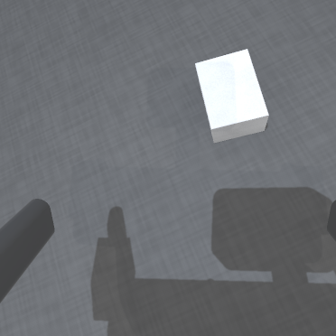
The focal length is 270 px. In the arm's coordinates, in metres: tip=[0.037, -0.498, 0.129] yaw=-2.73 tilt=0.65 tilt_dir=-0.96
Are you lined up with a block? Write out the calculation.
Block: at (232, 96)
Spot straight below the gripper: (204, 222)
Gap right in the image ≈ 0.021 m
Gap up in the image ≈ 0.070 m
Image right, in the arm's axes = (cos(yaw), sin(yaw)) = (cos(-2.73), sin(-2.73)) = (-0.916, -0.400)
Image up, in the arm's axes = (-sin(yaw), cos(yaw)) = (0.400, -0.916)
Move = gap right × image right + gap up × image up = 0.021 × (-0.916, -0.400) + 0.070 × (0.400, -0.916) = (0.009, -0.073) m
New position = tip + move = (0.037, -0.498) + (0.009, -0.073) = (0.046, -0.571) m
Length of the move = √(0.009² + (-0.073)²) = 0.074 m
Lined up (within 0.02 m)? 0.074 ≥ 0.02, so no
